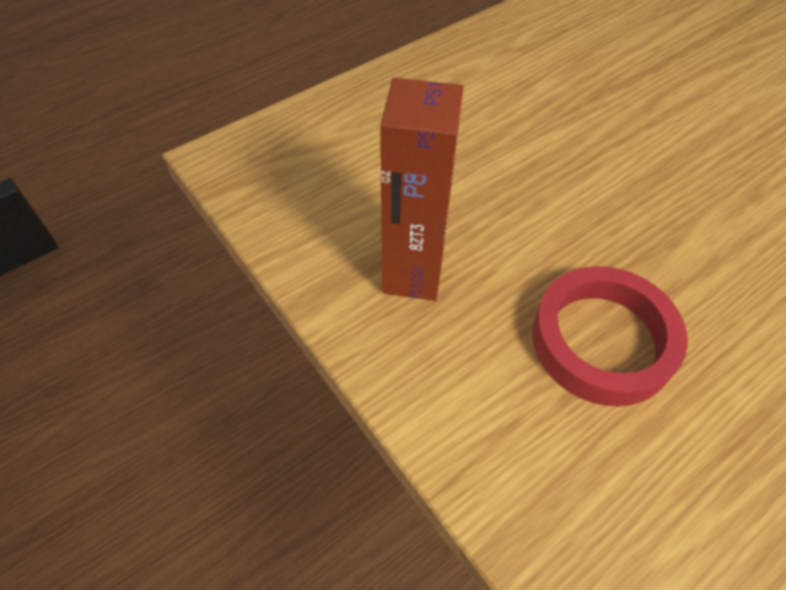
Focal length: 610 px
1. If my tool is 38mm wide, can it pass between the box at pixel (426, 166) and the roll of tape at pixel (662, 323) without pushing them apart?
yes
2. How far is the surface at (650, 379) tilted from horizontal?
0°
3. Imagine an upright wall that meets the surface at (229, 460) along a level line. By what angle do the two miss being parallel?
90°
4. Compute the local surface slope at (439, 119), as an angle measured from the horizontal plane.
0°
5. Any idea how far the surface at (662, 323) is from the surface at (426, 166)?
214mm
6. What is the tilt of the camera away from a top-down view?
34°
